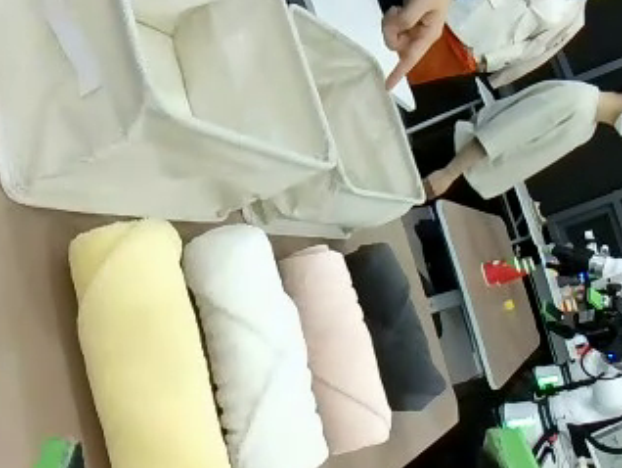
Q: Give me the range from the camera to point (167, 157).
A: 465 millimetres
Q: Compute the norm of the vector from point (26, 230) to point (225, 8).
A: 334 millimetres
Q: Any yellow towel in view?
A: yes
